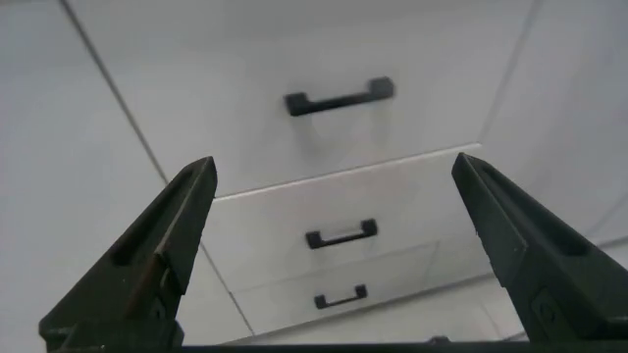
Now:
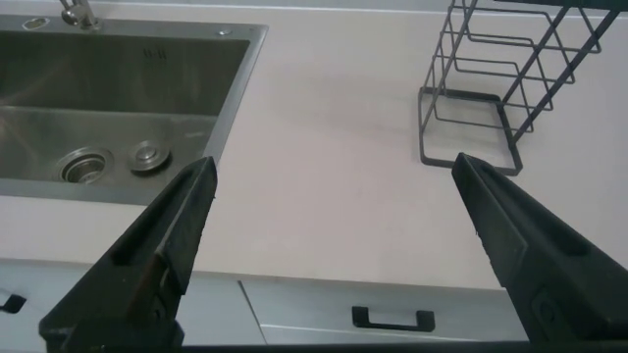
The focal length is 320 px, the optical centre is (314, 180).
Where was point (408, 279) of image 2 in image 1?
out of view
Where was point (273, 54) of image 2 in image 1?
out of view
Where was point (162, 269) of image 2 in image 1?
on the gripper
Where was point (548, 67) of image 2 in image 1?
out of view
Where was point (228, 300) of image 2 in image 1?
[89, 115]
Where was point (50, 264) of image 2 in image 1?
out of view
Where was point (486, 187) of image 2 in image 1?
on the gripper
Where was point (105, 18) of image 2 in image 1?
out of view
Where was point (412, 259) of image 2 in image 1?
out of view
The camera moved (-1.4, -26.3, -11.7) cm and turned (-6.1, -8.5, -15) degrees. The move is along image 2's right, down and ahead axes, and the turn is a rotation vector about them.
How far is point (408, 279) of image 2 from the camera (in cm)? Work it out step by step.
In image 1: out of view, so can't triangulate
Estimated depth: about 29.3 cm
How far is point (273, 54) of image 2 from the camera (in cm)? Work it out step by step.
In image 1: out of view, so can't triangulate
Estimated depth: about 55.7 cm
